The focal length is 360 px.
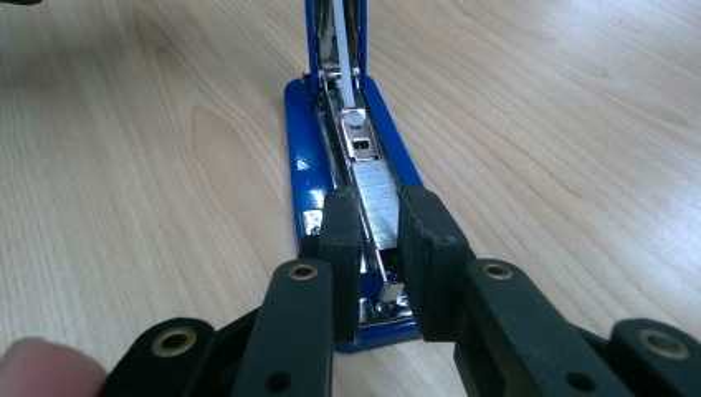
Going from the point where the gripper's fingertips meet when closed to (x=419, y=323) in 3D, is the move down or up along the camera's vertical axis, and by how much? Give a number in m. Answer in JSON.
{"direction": "down", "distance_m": 0.020}

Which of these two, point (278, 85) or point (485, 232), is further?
point (278, 85)

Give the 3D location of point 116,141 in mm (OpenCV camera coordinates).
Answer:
(-115, -29, 177)

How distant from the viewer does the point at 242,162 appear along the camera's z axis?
171 mm

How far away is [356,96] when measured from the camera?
0.484ft

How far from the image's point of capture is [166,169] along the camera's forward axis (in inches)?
6.61

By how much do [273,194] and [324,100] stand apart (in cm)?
4.8

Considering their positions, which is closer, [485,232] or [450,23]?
[485,232]

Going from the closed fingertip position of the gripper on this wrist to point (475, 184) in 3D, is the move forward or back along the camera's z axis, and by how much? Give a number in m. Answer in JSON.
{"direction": "forward", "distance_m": 0.057}

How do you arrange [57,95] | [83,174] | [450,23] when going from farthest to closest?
1. [450,23]
2. [57,95]
3. [83,174]

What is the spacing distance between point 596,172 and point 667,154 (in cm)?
4.4

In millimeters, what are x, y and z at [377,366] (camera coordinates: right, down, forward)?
(10, 58, 124)

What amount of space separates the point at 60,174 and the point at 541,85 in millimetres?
258

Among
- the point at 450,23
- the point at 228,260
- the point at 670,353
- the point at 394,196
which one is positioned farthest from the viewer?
the point at 450,23

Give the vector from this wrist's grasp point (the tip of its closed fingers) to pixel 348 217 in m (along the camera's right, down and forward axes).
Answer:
(-0.009, -0.004, -0.029)

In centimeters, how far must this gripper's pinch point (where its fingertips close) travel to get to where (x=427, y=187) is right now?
6.4

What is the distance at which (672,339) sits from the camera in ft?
0.180

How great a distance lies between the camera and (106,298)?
0.133 metres

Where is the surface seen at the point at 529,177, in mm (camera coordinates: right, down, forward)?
(88, -10, 173)

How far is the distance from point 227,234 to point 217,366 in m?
0.096

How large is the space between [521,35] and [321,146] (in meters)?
0.174

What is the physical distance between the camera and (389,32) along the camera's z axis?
23.8cm

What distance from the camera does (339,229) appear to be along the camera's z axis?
7.9 centimetres

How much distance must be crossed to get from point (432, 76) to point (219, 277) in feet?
0.531

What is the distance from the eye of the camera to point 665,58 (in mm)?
231

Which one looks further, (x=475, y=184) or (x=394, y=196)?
(x=475, y=184)

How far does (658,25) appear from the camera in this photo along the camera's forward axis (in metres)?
0.252
